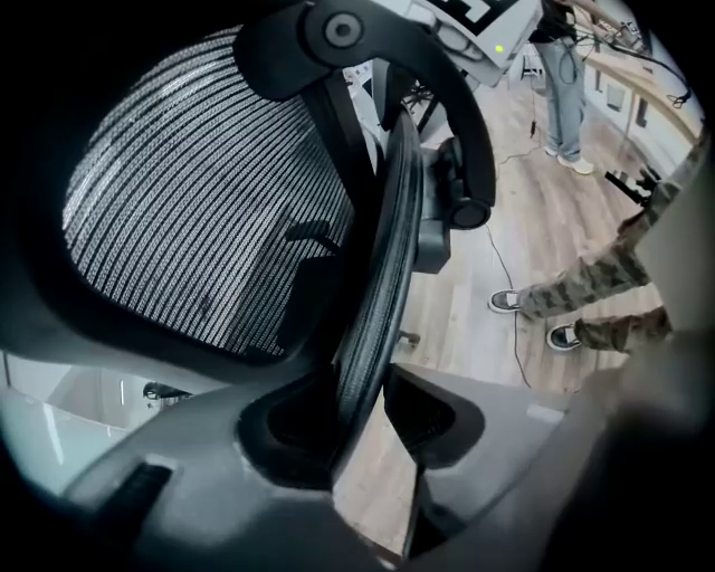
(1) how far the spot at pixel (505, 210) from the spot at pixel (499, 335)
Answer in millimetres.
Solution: ~743 millimetres
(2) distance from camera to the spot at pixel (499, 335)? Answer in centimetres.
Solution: Close to 64.1 centimetres.
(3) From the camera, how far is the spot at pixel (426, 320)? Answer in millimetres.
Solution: It's 880 millimetres away.
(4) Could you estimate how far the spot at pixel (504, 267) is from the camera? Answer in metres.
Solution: Looks like 0.722 metres.
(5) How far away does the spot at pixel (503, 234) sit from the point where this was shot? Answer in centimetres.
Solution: The spot at pixel (503, 234) sits about 76.6 centimetres away.
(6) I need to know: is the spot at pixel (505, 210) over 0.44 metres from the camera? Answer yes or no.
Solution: yes
